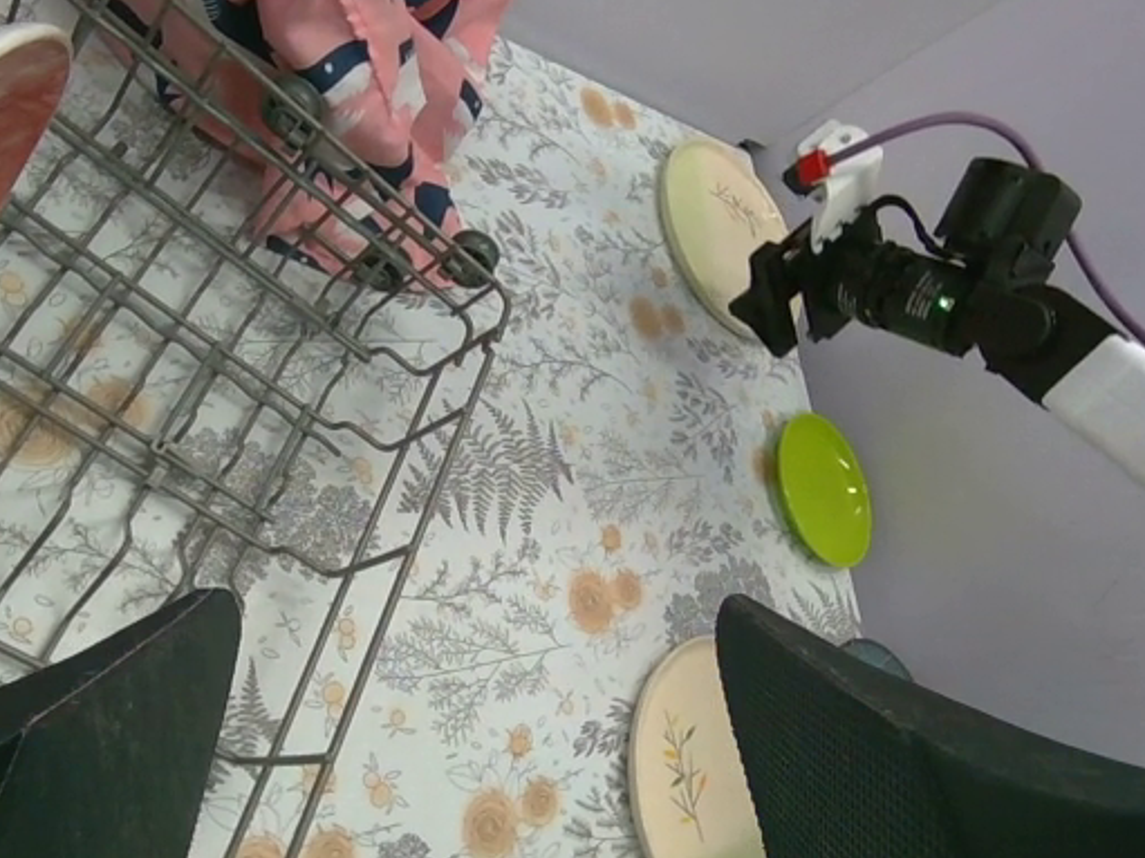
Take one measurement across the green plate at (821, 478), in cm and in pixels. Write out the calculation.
True size ~ 14.5 cm
Edges: (799, 418), (848, 564)
Apparent size = sqrt((848 - 799)**2 + (564 - 418)**2) = 154 px
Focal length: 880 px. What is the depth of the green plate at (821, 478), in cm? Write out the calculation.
Depth = focal length * true size / apparent size = 880 * 14.5 / 154 = 82.9 cm
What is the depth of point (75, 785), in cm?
9.1
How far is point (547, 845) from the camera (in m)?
0.531
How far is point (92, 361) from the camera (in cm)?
42.8
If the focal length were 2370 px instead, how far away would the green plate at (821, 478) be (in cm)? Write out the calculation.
Depth = focal length * true size / apparent size = 2370 * 14.5 / 154 = 223.1 cm
